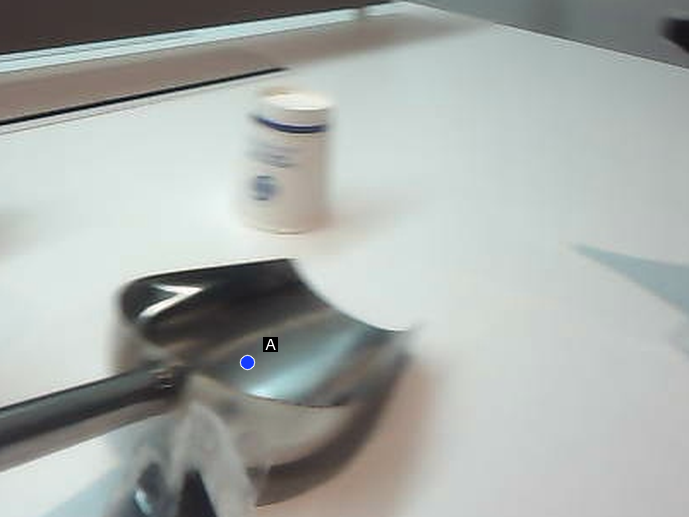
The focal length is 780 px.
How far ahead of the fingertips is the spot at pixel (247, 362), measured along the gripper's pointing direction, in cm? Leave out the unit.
22.5
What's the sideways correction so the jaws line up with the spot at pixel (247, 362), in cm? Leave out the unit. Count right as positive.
+0.9
